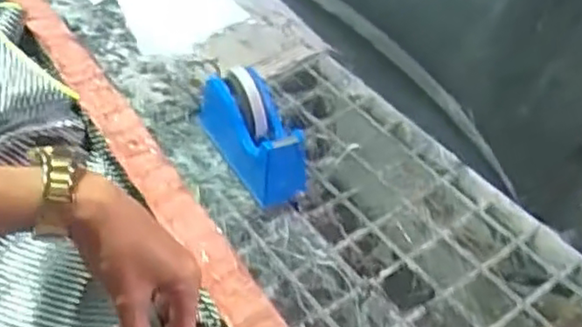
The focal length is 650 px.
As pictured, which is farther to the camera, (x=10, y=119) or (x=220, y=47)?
(x=220, y=47)

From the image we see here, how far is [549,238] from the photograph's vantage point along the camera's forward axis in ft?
2.197

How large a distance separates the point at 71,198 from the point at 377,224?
382mm

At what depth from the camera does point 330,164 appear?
76.2 centimetres

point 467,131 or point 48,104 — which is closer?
point 48,104

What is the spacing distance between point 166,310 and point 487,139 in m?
1.174

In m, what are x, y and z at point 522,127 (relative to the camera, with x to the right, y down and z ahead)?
(0.512, -0.080, 1.431)

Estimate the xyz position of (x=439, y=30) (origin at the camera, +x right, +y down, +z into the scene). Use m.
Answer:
(0.363, -0.326, 1.584)

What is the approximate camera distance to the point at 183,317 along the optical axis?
1.439 ft

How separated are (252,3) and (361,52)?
708 millimetres

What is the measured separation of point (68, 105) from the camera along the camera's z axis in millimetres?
624

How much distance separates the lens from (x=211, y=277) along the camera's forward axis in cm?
53.0

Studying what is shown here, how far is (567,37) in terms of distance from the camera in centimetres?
133.1

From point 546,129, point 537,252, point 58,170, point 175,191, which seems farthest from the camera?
point 546,129

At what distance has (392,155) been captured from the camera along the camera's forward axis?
0.765 metres

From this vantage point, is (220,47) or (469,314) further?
(220,47)

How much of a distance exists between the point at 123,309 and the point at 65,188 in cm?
9.0

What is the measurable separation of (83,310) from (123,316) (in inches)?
5.13

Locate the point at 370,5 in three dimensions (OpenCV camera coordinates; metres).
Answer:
(0.213, -0.425, 1.748)

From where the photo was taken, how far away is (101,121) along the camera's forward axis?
62.7cm

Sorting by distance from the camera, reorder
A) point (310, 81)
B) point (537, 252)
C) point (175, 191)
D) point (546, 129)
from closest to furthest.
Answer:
point (175, 191) < point (537, 252) < point (310, 81) < point (546, 129)

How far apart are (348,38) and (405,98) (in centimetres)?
25.6

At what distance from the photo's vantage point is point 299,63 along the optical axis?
2.869ft
